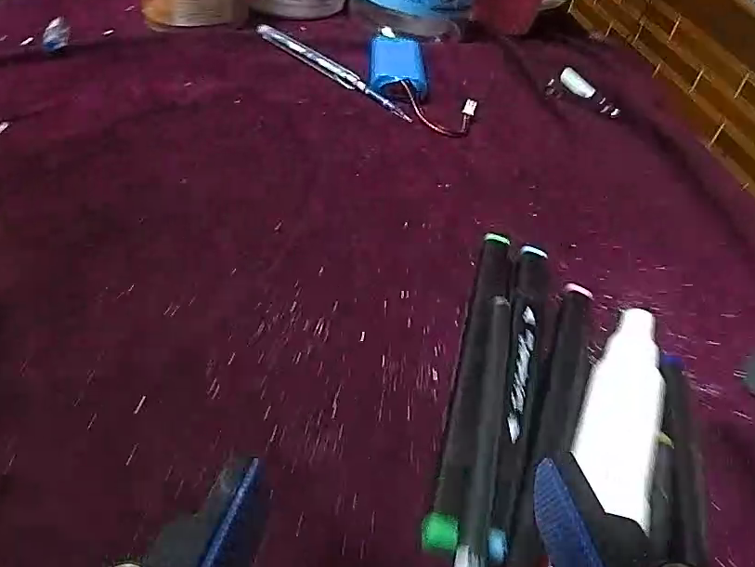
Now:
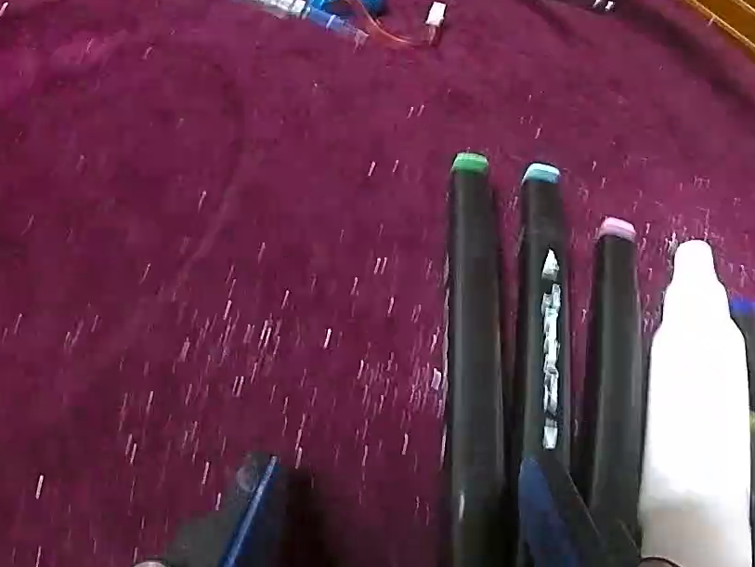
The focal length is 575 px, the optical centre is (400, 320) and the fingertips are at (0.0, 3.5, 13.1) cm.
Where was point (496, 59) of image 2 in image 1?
[512, 151]
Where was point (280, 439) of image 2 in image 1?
[322, 400]
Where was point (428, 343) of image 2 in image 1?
[431, 351]
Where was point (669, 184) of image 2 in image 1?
[634, 267]
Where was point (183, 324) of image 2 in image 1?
[259, 311]
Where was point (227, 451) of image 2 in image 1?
[284, 402]
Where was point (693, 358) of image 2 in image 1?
[622, 392]
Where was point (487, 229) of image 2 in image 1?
[485, 280]
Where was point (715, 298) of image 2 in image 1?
[648, 351]
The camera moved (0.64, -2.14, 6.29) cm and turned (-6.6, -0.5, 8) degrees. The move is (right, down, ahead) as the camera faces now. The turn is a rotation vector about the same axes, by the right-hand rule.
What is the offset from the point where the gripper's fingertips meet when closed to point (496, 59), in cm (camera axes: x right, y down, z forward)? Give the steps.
Same point in image 1: (512, 151)
Lens distortion: too large to triangulate
Estimated depth ≈ 25.4 cm
Right of the camera ≈ 4.6 cm
Down from the camera ≈ -12.5 cm
Offset = (right, down, depth) - fingertips = (4.6, -12.5, 25.4) - (0.0, 3.5, 13.1) = (4.6, -16.0, 12.3) cm
Between the fingers? no
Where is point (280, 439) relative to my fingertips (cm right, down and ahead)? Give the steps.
Same point in image 1: (322, 400)
Lens distortion: small
Without the rotation = (322, 400) rotated by (6.6, 0.5, -8) degrees = (335, 343)
Parallax in y = 343 - 439 = -96 px
Pixels from centre = 343 - 320 = 23 px
Depth = (focal length × move down - pixels from centre × move ahead) / parallax = (575 × (-2.14) - 23 × 6.29) / (-96) = (-1230.5 - 144.67) / (-96) = -1375.17 / (-96) = 14.3 cm
Right of the camera ≈ -3.1 cm
Down from the camera ≈ 3.1 cm
Offset = (right, down, depth) - fingertips = (-3.1, 3.1, 14.3) - (0.0, 3.5, 13.1) = (-3.1, -0.4, 1.2) cm
Between the fingers? maybe
